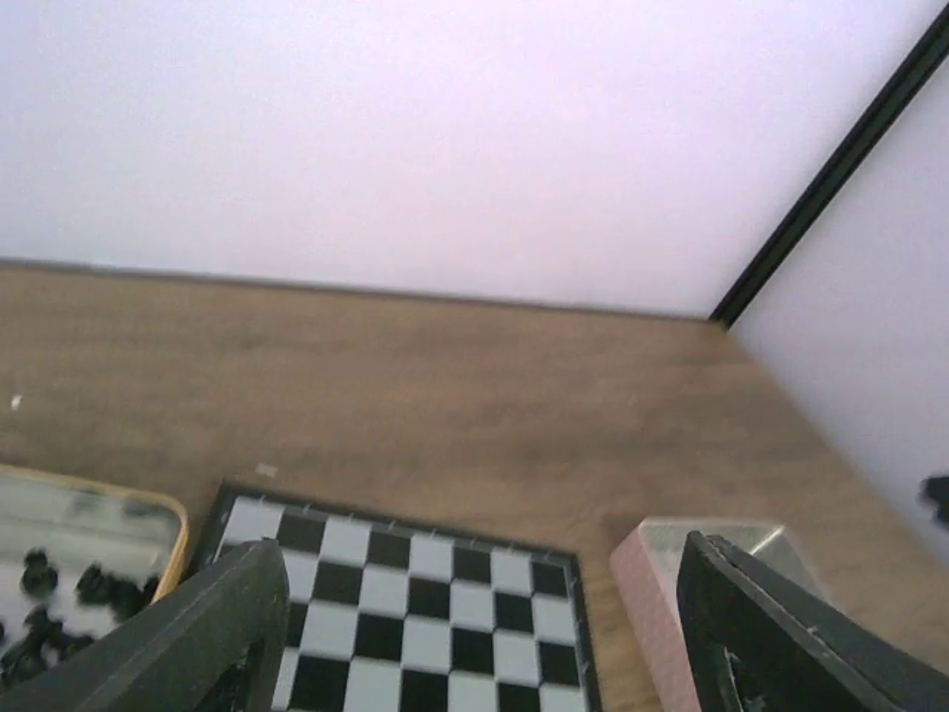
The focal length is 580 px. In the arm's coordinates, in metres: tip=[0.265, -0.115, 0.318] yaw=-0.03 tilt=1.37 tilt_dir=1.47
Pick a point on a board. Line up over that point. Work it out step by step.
Board: at (417, 616)
Where the gripper would land: below the picture
Error right in the picture ≈ 0.055 m
Error up in the picture ≈ 0.152 m
Picture right, in the arm's axes = (cos(yaw), sin(yaw)) = (cos(-0.03), sin(-0.03)) = (1.000, -0.030)
Picture up, in the arm's axes = (-sin(yaw), cos(yaw)) = (0.030, 1.000)
Move = error right × picture right + error up × picture up = 0.055 × (1.000, -0.030) + 0.152 × (0.030, 1.000) = (0.060, 0.150) m
Target = tip + move = (0.265, -0.115) + (0.060, 0.150) = (0.325, 0.035) m
Length of the move = √(0.060² + 0.150²) = 0.162 m
Already lined up (within 0.02 m)? 0.162 ≥ 0.02, so no
